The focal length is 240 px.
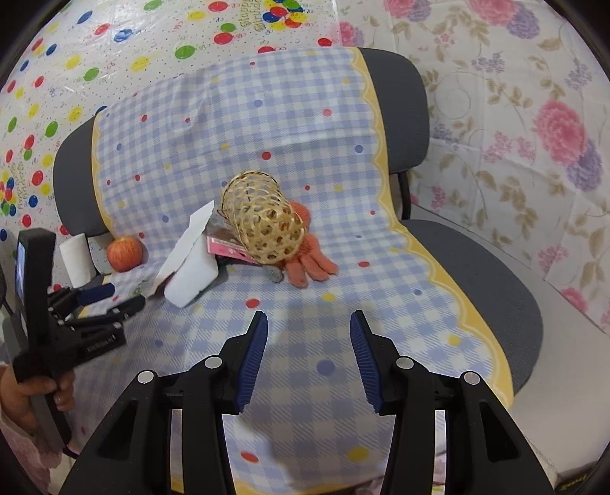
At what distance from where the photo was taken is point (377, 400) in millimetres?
65

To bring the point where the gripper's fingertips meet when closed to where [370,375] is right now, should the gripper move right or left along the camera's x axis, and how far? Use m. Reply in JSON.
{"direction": "right", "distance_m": 0.023}

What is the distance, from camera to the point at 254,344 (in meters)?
0.094

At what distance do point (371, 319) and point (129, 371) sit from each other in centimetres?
25.4

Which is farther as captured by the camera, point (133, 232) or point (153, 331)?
point (133, 232)

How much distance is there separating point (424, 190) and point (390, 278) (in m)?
0.378

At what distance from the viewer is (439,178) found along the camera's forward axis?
47.0cm

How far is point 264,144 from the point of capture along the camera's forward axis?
359mm

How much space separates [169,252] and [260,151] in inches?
10.50

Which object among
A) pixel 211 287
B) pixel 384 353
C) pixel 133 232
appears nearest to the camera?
pixel 384 353

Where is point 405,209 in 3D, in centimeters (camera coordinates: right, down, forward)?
(19.7, -10.1, 44.1)

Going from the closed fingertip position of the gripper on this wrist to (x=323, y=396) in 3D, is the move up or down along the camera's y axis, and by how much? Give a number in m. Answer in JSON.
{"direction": "down", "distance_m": 0.070}

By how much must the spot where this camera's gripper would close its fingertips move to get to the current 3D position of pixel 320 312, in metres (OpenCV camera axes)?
(0.012, 0.018, 0.109)

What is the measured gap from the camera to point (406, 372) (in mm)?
69

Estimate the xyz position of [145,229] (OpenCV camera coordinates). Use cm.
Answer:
(-33.0, -6.0, 39.2)

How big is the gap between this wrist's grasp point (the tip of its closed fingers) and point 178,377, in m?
0.077

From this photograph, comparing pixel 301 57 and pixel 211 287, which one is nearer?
pixel 211 287

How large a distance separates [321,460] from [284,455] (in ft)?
0.091

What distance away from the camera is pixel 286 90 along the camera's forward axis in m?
0.329

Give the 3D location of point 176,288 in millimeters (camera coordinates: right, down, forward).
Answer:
(-151, 34, 241)

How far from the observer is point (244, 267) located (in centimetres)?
31.1

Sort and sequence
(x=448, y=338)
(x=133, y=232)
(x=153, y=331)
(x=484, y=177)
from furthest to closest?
(x=133, y=232) > (x=484, y=177) > (x=153, y=331) > (x=448, y=338)

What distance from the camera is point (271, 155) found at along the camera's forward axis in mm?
369

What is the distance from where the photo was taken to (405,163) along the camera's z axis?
0.387 m

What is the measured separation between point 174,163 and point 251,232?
9.62 inches

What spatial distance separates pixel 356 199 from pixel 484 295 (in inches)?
10.88

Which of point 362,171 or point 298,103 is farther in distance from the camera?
point 362,171
